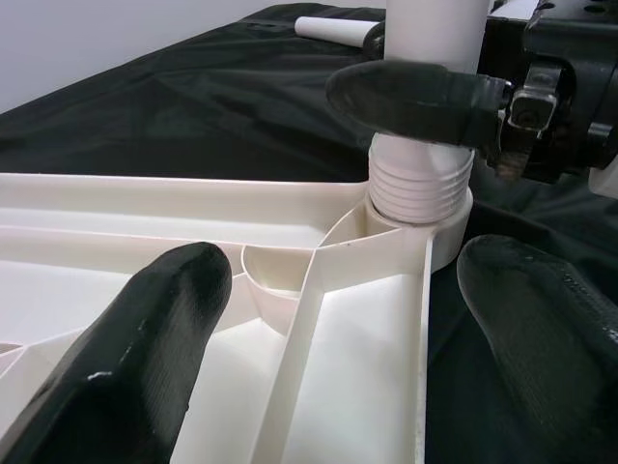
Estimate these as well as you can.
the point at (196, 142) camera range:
14.9 in
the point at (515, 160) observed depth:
5.7 in
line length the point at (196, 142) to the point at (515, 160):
11.9 in
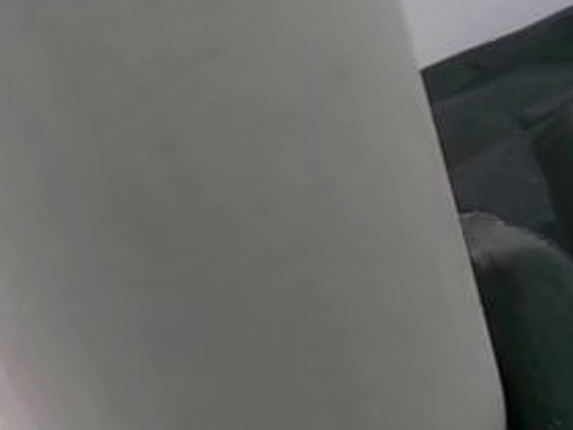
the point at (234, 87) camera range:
2.5 in
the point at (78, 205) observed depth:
2.5 in
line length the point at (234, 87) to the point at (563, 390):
1.3 in
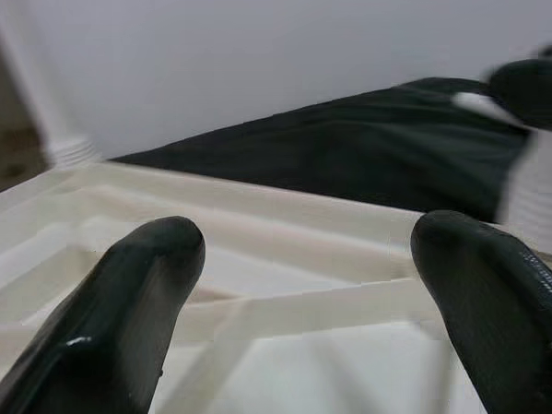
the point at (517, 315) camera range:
2.5 in
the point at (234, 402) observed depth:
7.5 in
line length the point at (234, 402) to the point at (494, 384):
6.0 in
